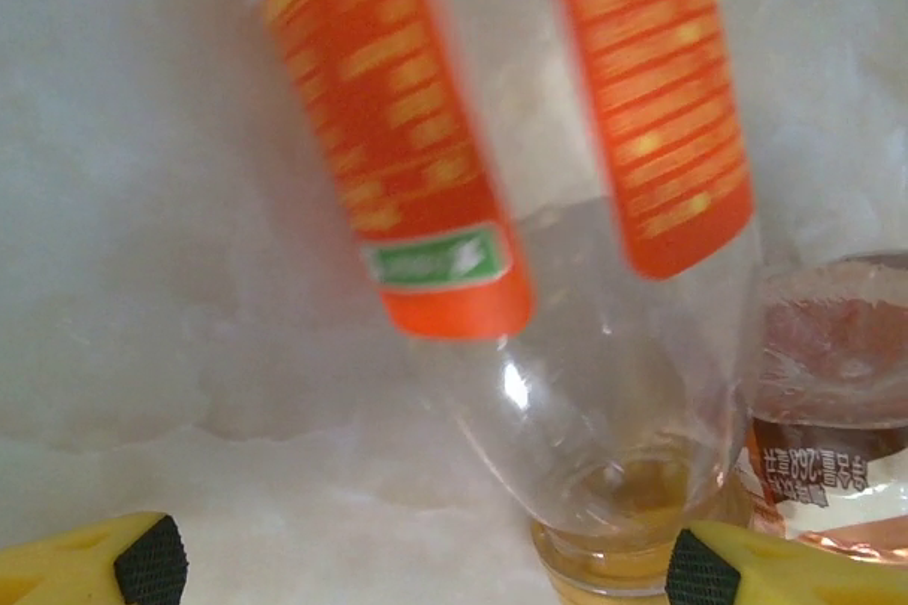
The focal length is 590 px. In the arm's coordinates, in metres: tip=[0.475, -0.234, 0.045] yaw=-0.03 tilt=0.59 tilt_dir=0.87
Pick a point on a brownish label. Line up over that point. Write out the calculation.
Brownish label: pixel (831, 459)
Where the gripper would land: (373, 500)
Gap right in the picture ≈ 0.065 m
Gap up in the picture ≈ 0.013 m
Picture right, in the arm's axes = (cos(yaw), sin(yaw)) = (cos(-0.03), sin(-0.03)) = (1.000, -0.030)
Picture up, in the arm's axes = (-sin(yaw), cos(yaw)) = (0.030, 1.000)
Move = gap right * picture right + gap up * picture up = 0.065 * (1.000, -0.030) + 0.013 * (0.030, 1.000) = (0.065, 0.011) m
Target = tip + move = (0.475, -0.234) + (0.065, 0.011) = (0.540, -0.223) m
Distance to move = sqrt(0.065^2 + 0.011^2) = 0.066 m
Lined up before the move (within 0.02 m)? 0.066 >= 0.02, so no
